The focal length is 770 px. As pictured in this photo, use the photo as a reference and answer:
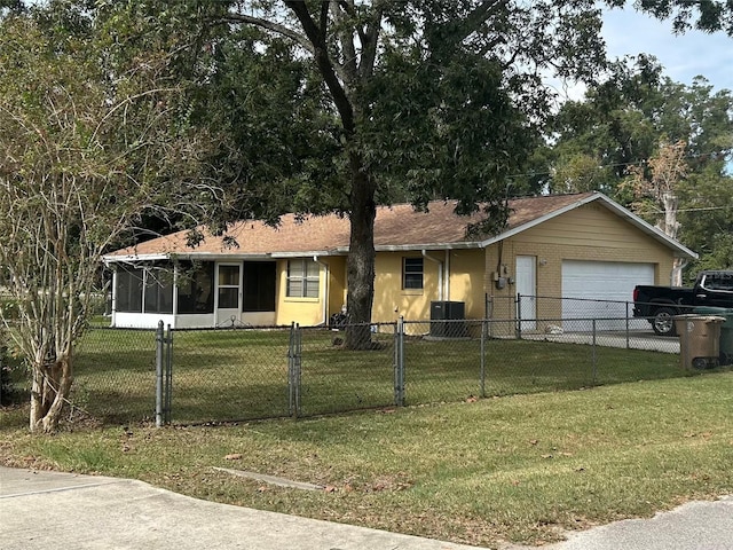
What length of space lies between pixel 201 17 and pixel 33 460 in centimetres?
833

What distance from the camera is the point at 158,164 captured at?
847 centimetres

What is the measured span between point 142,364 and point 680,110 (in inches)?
2362

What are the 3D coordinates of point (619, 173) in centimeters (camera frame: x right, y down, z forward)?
(1902, -763, 5781)

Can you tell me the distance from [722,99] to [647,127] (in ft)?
38.5

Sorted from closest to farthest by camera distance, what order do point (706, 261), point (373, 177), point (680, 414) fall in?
point (680, 414) → point (373, 177) → point (706, 261)

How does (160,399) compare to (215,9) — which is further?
(215,9)

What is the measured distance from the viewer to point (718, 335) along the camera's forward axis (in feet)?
49.6

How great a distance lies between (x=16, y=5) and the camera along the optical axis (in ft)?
58.9

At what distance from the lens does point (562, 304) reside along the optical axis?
76.8ft

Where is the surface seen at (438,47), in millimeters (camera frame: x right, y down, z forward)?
(1270, -4033, 13617)

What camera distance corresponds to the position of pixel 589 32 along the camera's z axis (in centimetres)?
1598

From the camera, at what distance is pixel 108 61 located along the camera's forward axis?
28.5ft

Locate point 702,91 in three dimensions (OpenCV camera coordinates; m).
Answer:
(27.81, -15.21, 63.50)

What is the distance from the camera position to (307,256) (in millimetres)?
25188

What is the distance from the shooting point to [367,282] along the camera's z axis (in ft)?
59.7

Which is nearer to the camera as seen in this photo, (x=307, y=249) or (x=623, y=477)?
(x=623, y=477)

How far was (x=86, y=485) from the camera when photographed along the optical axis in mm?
6512

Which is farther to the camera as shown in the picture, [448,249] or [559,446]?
[448,249]

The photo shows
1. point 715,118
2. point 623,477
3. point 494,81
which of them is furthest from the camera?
point 715,118

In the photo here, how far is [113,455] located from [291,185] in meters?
11.1

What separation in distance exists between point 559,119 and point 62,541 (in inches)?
596

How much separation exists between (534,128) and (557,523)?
499 inches
